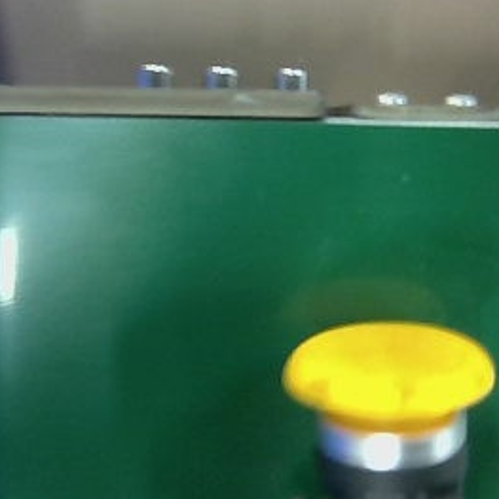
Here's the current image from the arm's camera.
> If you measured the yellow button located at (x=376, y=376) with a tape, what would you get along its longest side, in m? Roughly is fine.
0.04 m
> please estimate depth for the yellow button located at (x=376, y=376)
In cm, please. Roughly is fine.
17 cm
